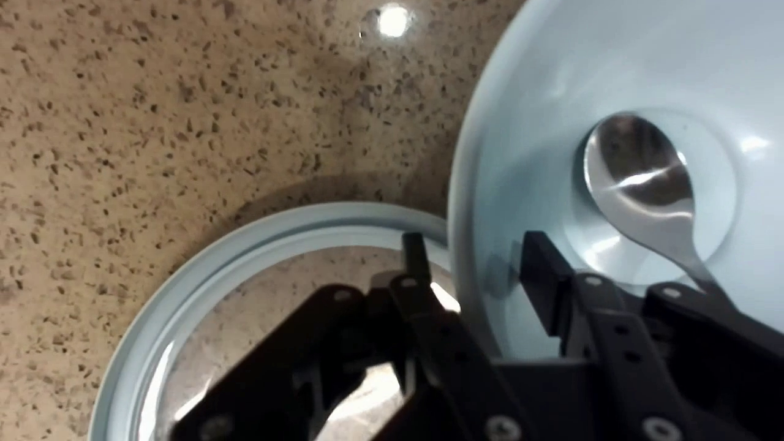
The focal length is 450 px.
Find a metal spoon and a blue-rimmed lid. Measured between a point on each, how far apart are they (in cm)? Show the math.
Metal spoon: at (643, 178), depth ≈ 18.2 cm
Blue-rimmed lid: at (131, 355), depth ≈ 17.1 cm
Offset across the image ≈ 21.2 cm
Depth offset = 18.2 − 17.1 = 1.1 cm
Total distance = √(offset across the image² + depth offset²) = √(21.2² + 1.1²) = 21.2 cm
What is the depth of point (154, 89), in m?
0.172
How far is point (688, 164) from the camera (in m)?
0.186
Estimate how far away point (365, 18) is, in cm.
18.3
